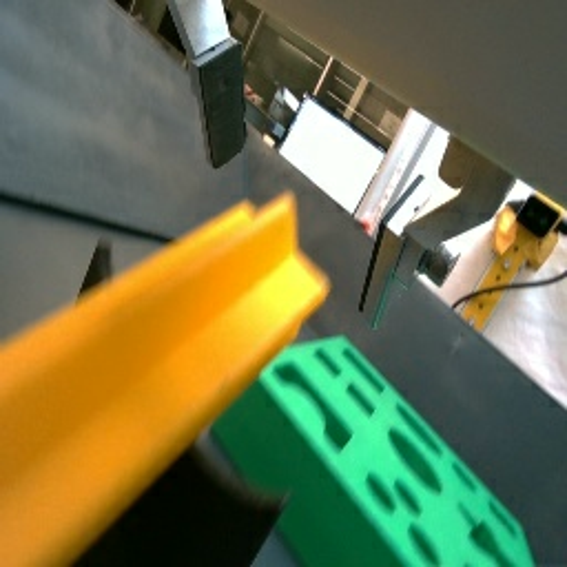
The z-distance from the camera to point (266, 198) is 24.7 in.
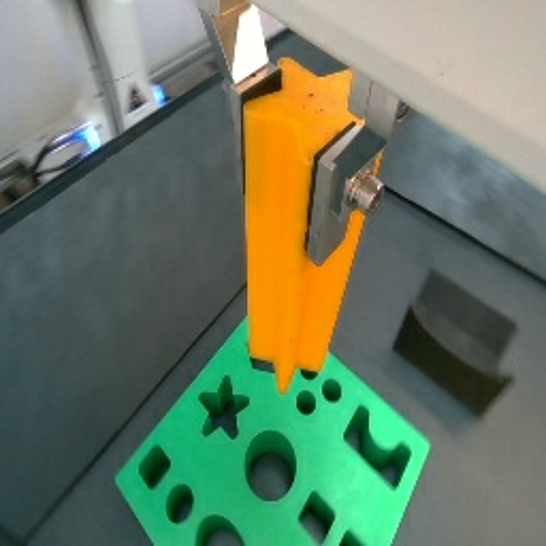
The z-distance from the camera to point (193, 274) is 18.1 in.
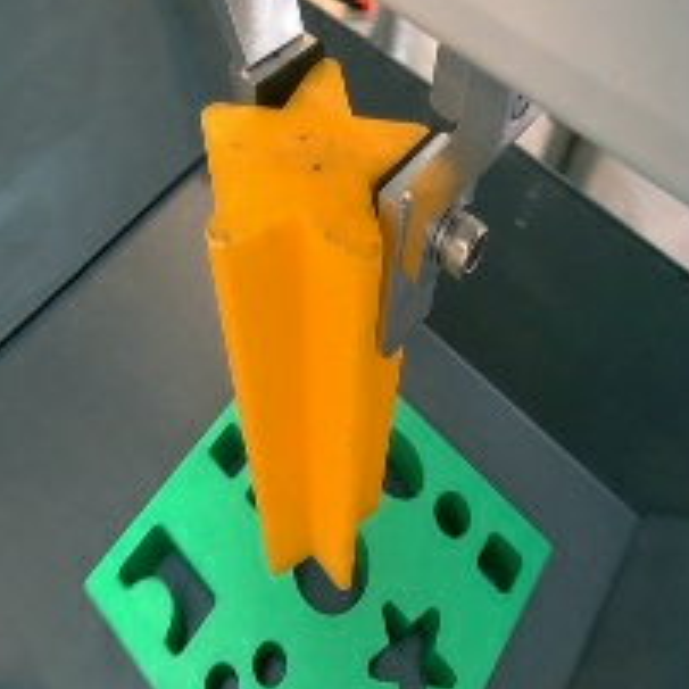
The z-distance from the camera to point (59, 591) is 15.1 in.
